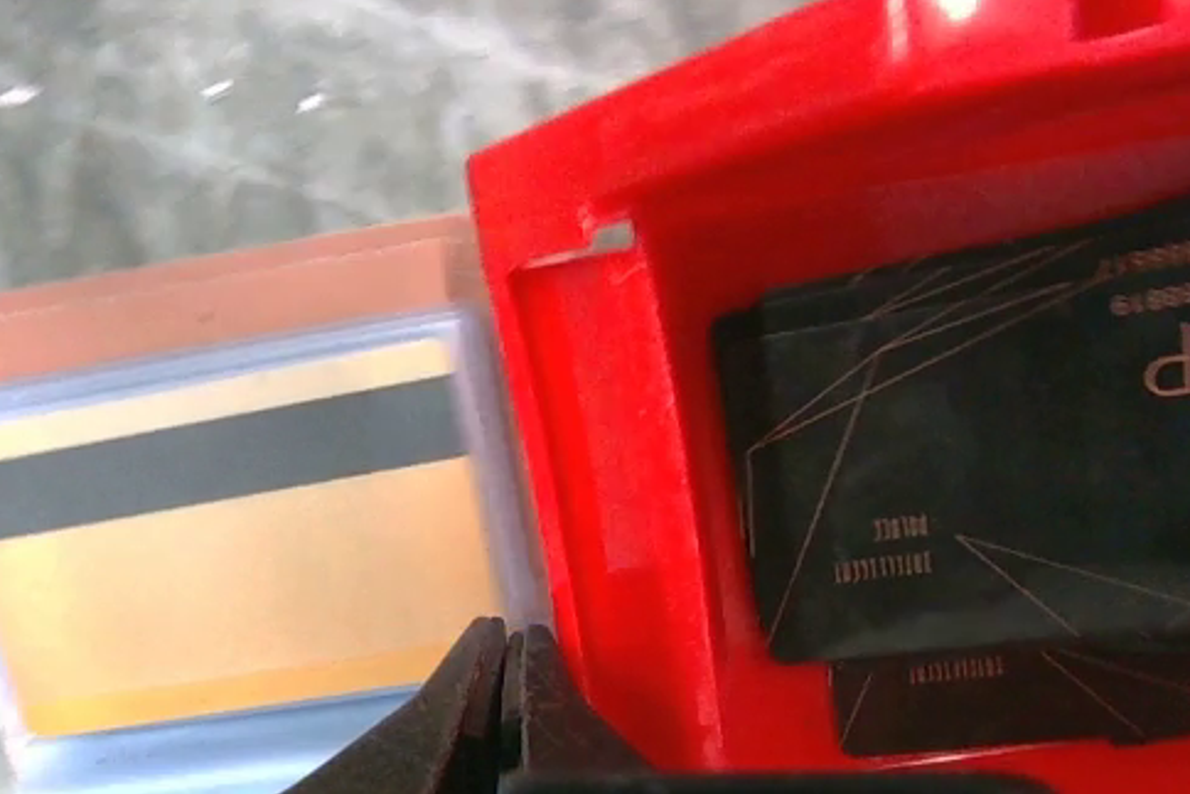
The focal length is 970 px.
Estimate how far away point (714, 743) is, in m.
0.125
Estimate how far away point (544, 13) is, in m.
0.145
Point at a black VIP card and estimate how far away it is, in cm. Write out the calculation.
Position in the image: (1056, 455)
Edges: (1008, 247), (1064, 643)
Span in the image = √((1064 - 1008)² + (643 - 247)²) = 400 px
Actual span ≈ 5.7 cm
Depth = focal length × actual span / span in the image = 970 × 5.7 / 400 = 13.8 cm
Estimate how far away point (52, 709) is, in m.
0.164
